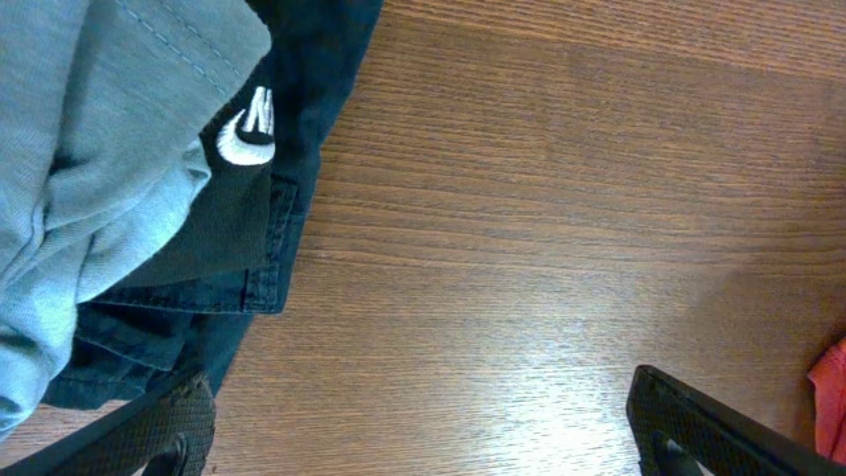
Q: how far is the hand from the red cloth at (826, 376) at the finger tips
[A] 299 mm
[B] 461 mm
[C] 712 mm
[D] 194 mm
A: A
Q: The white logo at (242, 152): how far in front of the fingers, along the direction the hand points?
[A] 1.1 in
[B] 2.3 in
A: B
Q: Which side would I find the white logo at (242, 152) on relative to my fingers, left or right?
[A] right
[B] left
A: B
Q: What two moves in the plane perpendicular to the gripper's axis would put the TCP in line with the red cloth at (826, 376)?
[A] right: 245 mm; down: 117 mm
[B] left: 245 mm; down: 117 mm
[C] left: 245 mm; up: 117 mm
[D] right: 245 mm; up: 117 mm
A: A
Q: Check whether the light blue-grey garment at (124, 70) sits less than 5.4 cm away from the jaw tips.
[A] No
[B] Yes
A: A
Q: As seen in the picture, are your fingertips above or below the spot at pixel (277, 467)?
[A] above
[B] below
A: A
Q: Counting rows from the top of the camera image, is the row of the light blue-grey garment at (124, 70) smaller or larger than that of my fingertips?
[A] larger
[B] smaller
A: B
